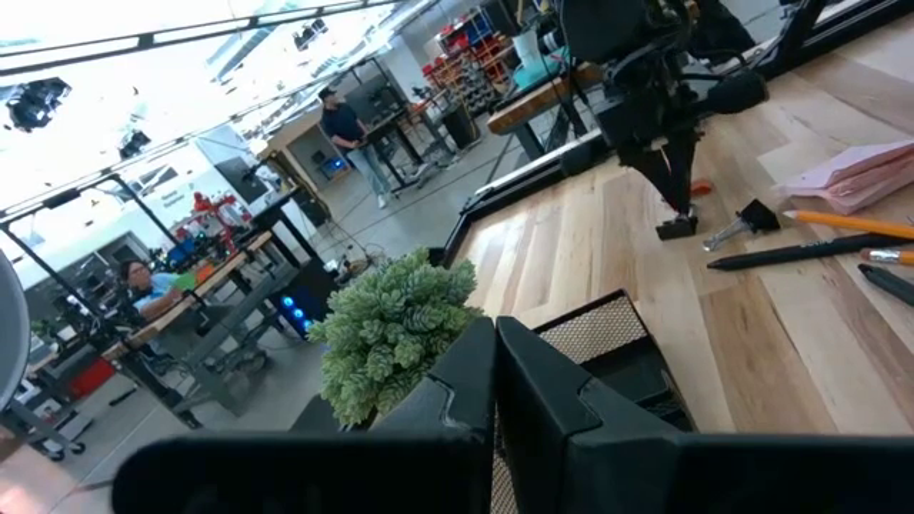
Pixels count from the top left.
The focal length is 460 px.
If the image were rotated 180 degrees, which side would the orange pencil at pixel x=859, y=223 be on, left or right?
Left.

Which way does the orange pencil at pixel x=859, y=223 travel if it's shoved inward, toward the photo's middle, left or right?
Left.

